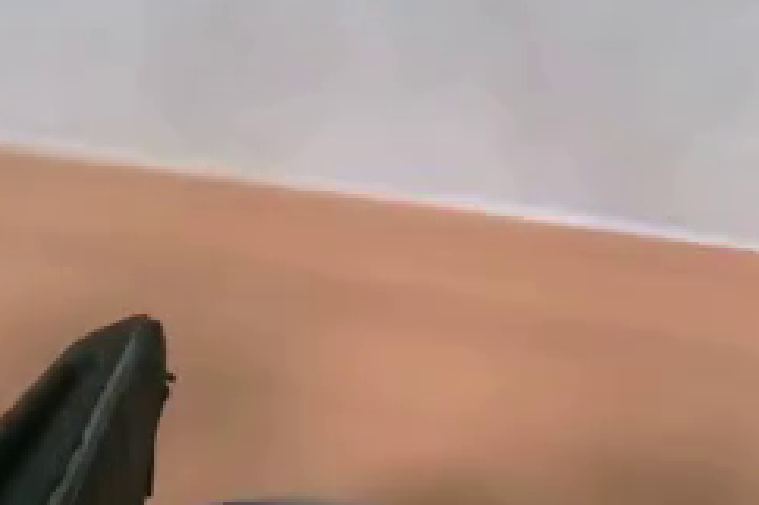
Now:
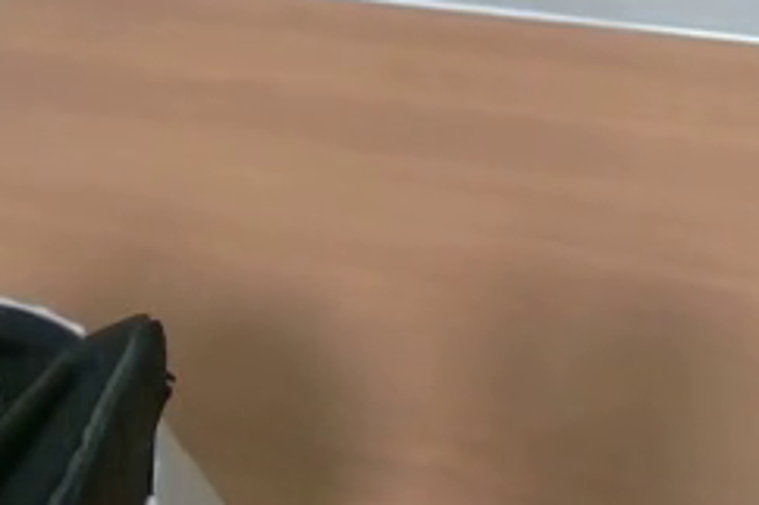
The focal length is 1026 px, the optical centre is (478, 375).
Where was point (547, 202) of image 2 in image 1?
[691, 406]
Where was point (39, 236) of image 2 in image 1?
[230, 414]
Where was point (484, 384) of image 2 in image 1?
out of view
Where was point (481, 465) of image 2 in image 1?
out of view
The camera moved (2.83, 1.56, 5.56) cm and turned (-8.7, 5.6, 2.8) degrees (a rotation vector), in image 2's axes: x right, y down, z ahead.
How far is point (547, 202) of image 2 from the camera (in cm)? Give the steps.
Same point in image 1: (691, 406)
Lens distortion: small
Without the rotation = (691, 406) rotated by (8.7, -5.6, -2.8) degrees = (587, 242)
Shift in x = 587 - 547 = 40 px
Pixels from centre = 587 - 478 = 109 px
Depth = (focal length * move right - pixels from centre * move ahead) / shift = (1026 * 2.83 - 109 * 5.56) / 40 = (2903.58 - 606.04) / 40 = 2297.54 / 40 = 57.4 cm
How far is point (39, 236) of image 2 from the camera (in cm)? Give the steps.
Same point in image 1: (230, 414)
Lens distortion: small
Without the rotation = (230, 414) rotated by (8.7, -5.6, -2.8) degrees = (118, 272)
Shift in x = 118 - 39 = 79 px
Pixels from centre = 118 - 478 = -360 px
Depth = (focal length * move right - pixels from centre * move ahead) / shift = (1026 * 2.83 - (-360) * 5.56) / 79 = (2903.58 - (-2001.6)) / 79 = 4905.18 / 79 = 62.1 cm
